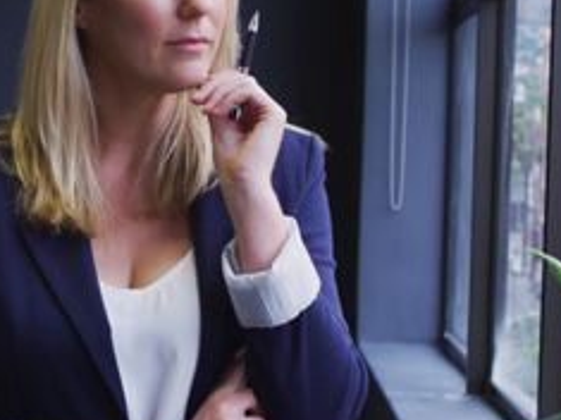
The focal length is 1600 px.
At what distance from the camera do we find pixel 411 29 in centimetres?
404

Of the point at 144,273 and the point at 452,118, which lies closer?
the point at 144,273

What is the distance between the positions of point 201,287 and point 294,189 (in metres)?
0.14

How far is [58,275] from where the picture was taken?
1401mm

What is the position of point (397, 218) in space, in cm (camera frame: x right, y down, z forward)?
(29, 2, 407)

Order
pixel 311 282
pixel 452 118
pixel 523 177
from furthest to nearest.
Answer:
pixel 452 118 → pixel 523 177 → pixel 311 282

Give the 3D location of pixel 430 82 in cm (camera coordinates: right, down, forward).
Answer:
(37, -32, 405)

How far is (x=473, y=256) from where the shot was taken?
3465mm

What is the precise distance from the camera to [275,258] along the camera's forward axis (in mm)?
1385

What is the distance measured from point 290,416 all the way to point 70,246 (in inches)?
9.7

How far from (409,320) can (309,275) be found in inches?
107

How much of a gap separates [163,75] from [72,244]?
18cm

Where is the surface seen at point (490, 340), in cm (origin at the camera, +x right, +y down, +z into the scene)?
(43, 27, 336)

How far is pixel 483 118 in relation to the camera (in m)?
3.40

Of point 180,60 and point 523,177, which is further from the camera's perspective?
point 523,177

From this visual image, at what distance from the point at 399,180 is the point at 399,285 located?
0.87 ft

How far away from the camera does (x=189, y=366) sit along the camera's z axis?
142cm

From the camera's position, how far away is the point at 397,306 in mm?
4091

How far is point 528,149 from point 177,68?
1.80 metres

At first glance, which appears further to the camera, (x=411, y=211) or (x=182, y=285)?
(x=411, y=211)

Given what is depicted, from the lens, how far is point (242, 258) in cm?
138

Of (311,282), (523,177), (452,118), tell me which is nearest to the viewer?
(311,282)

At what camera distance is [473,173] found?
3.40 metres
